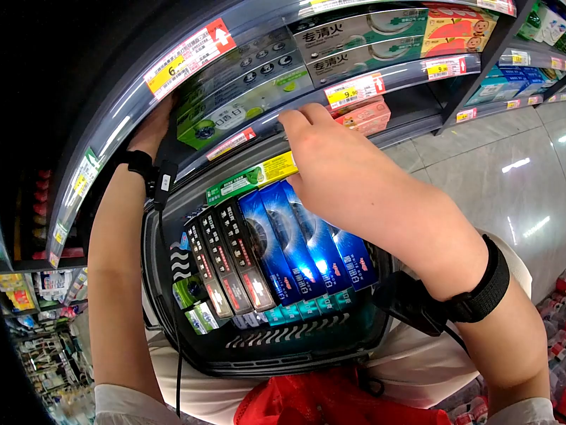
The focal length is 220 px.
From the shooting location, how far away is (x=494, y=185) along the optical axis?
49.1 centimetres

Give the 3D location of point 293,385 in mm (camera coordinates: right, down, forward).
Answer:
(2, 279, 273)

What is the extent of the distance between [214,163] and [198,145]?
1.74 inches

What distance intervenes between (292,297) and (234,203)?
16.9 centimetres

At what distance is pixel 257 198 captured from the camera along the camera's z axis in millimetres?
331

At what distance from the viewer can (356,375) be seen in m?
0.261

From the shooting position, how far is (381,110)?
44.0 centimetres

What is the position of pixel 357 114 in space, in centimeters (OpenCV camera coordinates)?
(16.5, -23.5, 45.8)

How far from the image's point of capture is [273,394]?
0.302 meters

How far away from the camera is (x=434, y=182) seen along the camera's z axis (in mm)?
562

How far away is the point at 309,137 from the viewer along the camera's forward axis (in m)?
0.141

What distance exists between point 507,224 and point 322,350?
78.1 centimetres

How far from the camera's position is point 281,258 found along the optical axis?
1.027ft

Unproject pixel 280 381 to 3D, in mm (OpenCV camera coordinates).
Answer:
(-20, 297, 305)

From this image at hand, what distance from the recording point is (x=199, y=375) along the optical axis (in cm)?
33.1
